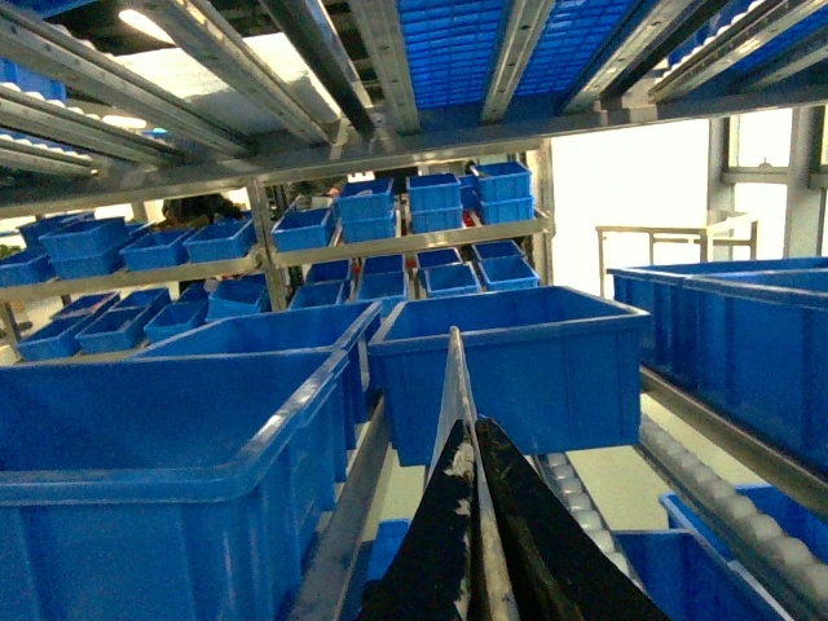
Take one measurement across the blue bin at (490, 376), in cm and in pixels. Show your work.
Physical size ≈ 33.4 cm
Opposite edges: (382, 388), (639, 360)
Size in pixels = sqrt((639 - 382)^2 + (388 - 360)^2) = 259 px
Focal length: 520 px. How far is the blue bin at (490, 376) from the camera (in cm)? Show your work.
Distance from the camera = focal length * physical size / size in pixels = 520 * 33.4 / 259 = 67.1 cm
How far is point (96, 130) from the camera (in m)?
0.73
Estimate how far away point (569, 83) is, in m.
0.84
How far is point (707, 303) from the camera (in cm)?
70.2
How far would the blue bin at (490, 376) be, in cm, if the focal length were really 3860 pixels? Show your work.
Distance from the camera = focal length * physical size / size in pixels = 3860 * 33.4 / 259 = 497.8 cm
